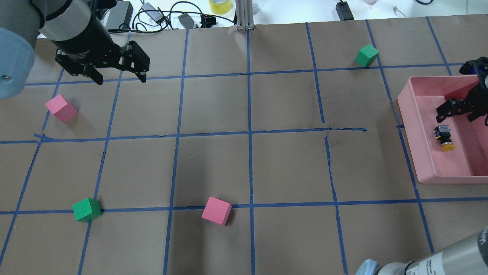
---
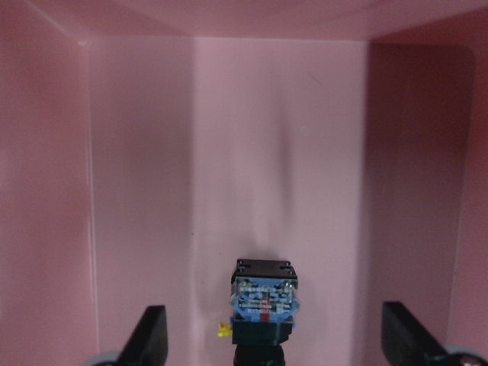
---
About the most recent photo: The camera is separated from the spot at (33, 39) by 15.3 cm.
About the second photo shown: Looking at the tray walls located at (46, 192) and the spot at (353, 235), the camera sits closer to the tray walls located at (46, 192).
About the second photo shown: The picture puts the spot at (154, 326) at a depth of 12.9 cm.
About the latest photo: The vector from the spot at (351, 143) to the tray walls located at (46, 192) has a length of 16.0 cm.
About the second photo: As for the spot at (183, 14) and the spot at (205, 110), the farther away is the spot at (205, 110).
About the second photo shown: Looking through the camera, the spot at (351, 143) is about 20.2 cm away.
